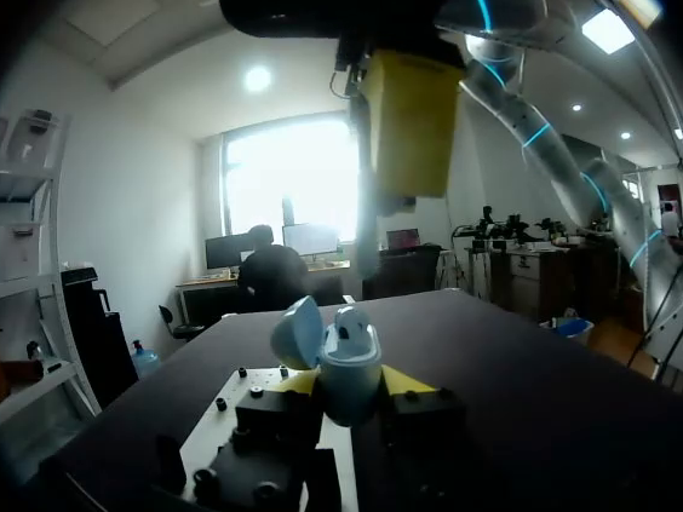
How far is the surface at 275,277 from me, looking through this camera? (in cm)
163.0 cm
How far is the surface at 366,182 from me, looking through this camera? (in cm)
6.7 cm
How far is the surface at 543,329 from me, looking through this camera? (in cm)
30.5 cm
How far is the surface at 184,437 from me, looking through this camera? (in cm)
17.1 cm
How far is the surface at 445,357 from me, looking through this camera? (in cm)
30.5 cm
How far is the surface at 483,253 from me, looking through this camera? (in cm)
196.7 cm
